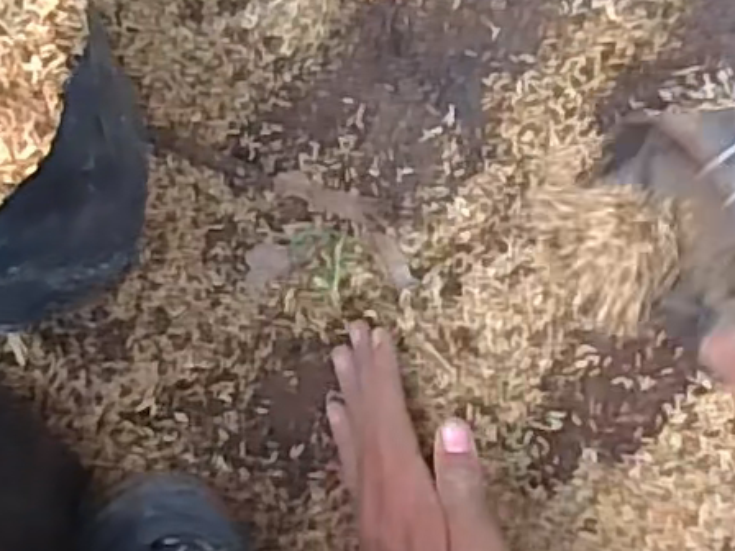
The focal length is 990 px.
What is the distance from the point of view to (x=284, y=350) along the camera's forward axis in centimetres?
58.3

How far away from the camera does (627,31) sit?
60.6cm

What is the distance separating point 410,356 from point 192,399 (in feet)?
0.41

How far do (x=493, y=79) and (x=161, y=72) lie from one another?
7.87 inches

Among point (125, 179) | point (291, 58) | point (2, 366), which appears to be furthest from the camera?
point (291, 58)

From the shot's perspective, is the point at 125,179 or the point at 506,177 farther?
the point at 506,177

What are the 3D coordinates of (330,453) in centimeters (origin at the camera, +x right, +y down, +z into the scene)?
(-2.2, 9.9, 57.7)

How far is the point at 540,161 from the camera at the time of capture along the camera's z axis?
590 millimetres

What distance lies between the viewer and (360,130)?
0.59 metres

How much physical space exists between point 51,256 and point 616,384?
0.33 meters

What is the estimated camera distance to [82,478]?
1.766 ft

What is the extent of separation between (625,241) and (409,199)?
4.86 inches

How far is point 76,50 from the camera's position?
391 mm

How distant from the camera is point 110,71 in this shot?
16.62 inches

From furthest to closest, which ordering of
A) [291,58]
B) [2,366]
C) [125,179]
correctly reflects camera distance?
1. [291,58]
2. [2,366]
3. [125,179]

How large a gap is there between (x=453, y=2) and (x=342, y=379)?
0.786ft

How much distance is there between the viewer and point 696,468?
0.58m

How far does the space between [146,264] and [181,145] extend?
71 millimetres

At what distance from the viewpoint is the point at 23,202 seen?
378 millimetres

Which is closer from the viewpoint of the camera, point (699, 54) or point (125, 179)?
point (125, 179)

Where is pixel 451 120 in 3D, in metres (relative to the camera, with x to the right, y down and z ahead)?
(0.050, -0.094, 0.593)

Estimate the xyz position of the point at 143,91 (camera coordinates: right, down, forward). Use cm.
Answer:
(-12.5, -10.3, 53.5)
